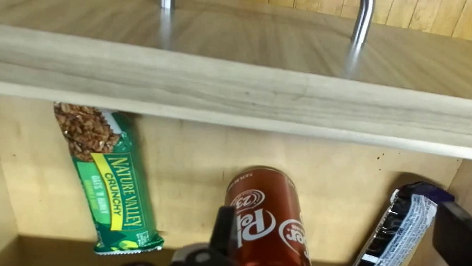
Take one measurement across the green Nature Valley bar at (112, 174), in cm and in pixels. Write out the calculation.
Real size ≈ 4.2 cm
Edge pixels: (81, 184), (142, 165)
Size in the image = √((142 − 81)² + (184 − 165)²) = 64 px
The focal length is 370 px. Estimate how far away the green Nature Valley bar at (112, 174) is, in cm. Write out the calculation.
Distance = focal length × real size ÷ size in the image = 370 × 4.2 ÷ 64 = 24.3 cm
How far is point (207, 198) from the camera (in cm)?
29.1
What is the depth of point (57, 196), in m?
0.283
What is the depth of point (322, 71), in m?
0.137
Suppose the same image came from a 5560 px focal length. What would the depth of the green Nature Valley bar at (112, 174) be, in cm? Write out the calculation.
Distance = focal length × real size ÷ size in the image = 5560 × 4.2 ÷ 64 = 364.9 cm
